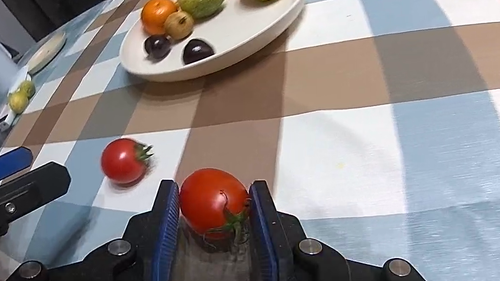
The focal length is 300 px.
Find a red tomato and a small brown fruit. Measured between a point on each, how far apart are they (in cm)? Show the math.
Red tomato: pixel (126, 158), depth ~ 18.2 cm
Small brown fruit: pixel (178, 25), depth ~ 27.6 cm
Gap in the image plane ~ 11.5 cm
Depth gap = 27.6 - 18.2 = 9.4 cm
Distance = sqrt(gap in the image plane**2 + depth gap**2) = sqrt(11.5**2 + 9.4**2) = 14.9 cm
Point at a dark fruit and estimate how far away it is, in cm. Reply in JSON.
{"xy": [197, 49], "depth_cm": 22.7}
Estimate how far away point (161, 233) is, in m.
0.08
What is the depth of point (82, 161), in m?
0.24
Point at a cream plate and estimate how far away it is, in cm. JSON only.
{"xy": [246, 25], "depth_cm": 25.7}
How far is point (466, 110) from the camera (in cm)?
11.9
